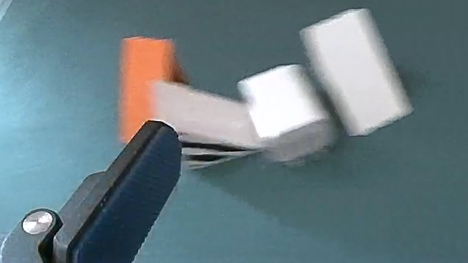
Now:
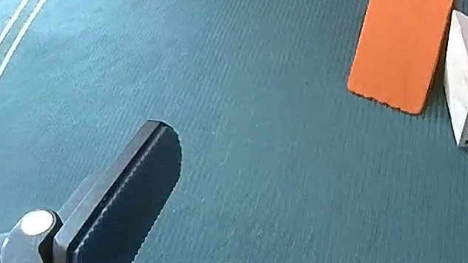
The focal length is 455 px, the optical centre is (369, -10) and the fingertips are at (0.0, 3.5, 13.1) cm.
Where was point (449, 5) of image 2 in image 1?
[163, 76]
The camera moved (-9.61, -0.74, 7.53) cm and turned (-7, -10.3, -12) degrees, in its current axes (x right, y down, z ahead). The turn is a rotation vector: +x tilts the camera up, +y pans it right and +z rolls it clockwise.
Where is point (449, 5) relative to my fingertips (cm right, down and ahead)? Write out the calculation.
Match in image 1: (163, 76)
Lens distortion: too large to triangulate
Depth by eye ≈ 15.6 cm
Right of the camera = (x − centre x) × depth ÷ focal length = (449 − 369) × 15.6 ÷ 455 = 2.7 cm
Down from the camera = (y − centre y) × depth ÷ focal length = (5 − (-10)) × 15.6 ÷ 455 = 0.5 cm
From the fingertips = (right, down, depth) − fingertips = (2.7, 0.5, 15.6) − (0.0, 3.5, 13.1) = (2.7, -3.0, 2.5) cm
If I closed now, would that point be between the fingertips? no
